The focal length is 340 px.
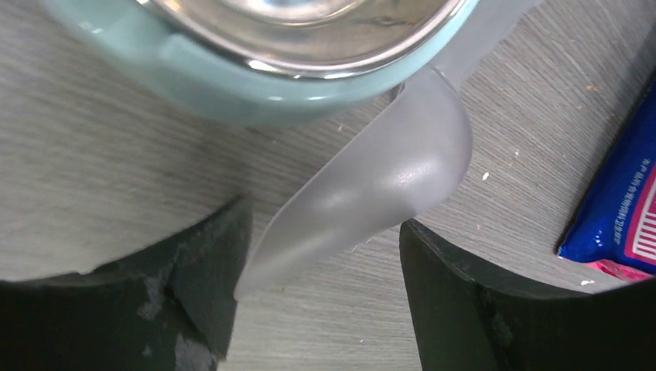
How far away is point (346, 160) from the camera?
15.9 cm

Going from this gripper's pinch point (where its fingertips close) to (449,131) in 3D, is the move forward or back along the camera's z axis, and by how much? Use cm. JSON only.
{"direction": "forward", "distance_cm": 2.4}

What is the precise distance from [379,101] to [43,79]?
131 millimetres

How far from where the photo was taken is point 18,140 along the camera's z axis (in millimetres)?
111

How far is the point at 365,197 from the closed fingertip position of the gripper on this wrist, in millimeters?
23

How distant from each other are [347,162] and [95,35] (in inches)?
4.15

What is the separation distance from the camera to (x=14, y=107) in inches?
4.24

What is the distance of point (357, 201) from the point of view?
0.154 m

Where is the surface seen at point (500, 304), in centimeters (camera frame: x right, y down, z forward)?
(3.4, 2.4, 6.6)

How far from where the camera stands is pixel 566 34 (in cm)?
20.6

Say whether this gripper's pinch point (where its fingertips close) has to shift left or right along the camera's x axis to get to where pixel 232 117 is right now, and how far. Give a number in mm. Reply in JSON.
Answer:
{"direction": "left", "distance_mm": 27}

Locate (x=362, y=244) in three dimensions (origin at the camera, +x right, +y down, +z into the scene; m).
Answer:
(0.019, 0.033, 0.192)

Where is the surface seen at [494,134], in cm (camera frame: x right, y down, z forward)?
(10.3, -3.3, 20.9)

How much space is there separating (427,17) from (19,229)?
15.9 centimetres

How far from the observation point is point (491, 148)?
0.695 ft

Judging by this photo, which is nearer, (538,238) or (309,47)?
(309,47)

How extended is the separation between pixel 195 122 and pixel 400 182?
0.093 m

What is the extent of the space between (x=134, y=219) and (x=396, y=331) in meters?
0.183

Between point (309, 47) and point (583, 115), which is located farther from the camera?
point (583, 115)

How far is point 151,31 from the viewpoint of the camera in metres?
0.079

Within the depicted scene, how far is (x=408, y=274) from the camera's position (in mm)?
134

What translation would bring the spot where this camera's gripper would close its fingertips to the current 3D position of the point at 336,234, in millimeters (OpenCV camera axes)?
(6, 6, 8)

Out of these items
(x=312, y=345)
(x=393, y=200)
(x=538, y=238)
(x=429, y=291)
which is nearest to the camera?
(x=429, y=291)

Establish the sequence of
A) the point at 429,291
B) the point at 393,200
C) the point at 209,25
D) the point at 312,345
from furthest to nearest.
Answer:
the point at 312,345
the point at 393,200
the point at 429,291
the point at 209,25

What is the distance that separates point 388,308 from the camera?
0.222 meters

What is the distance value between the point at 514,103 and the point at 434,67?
7.1 cm

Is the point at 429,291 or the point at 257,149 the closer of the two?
the point at 429,291
